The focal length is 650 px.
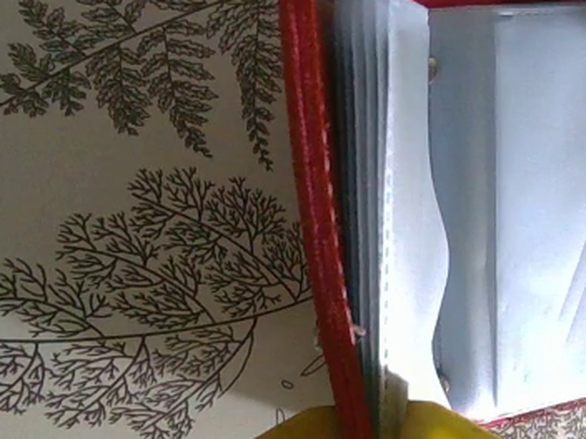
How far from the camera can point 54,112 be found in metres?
0.127

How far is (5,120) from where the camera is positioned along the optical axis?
12.6 cm

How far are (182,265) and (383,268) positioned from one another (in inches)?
2.39

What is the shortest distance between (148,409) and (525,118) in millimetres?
102

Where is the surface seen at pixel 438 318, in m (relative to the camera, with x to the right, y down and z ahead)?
(0.033, 0.022, 0.144)

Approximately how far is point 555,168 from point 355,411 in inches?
3.24

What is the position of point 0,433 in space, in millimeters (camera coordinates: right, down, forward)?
(-58, 43, 137)

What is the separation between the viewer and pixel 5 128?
0.414ft

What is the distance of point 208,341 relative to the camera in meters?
0.142

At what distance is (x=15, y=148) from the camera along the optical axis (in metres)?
0.127

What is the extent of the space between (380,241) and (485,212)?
0.056 m

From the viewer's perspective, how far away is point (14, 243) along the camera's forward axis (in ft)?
0.428

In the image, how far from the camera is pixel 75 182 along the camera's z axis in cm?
13.1

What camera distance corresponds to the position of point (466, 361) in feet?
0.471

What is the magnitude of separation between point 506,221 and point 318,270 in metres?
0.068

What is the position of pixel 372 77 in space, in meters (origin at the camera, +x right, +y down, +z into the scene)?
(0.011, -0.020, 0.091)

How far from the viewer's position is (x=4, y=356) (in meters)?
0.134

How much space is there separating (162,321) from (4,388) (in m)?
0.033
